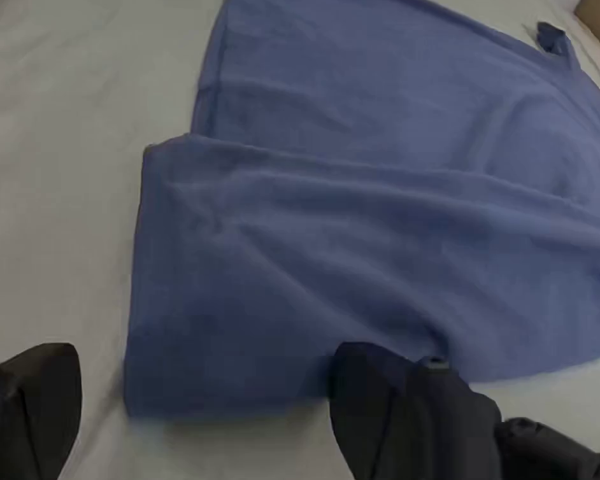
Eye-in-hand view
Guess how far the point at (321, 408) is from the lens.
5.8 inches
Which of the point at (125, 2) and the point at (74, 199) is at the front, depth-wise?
the point at (74, 199)
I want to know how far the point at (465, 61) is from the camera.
12.2 inches
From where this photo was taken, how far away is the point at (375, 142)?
8.3 inches
